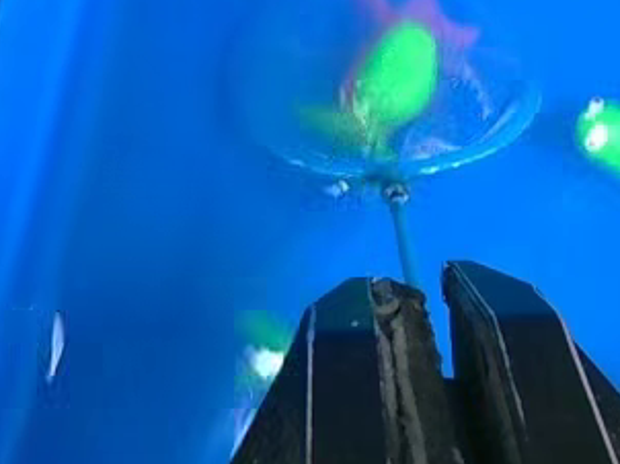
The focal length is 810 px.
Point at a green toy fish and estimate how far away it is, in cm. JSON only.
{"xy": [391, 85], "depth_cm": 18.3}
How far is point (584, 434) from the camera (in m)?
0.064
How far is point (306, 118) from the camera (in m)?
0.177
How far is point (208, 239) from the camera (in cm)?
16.4
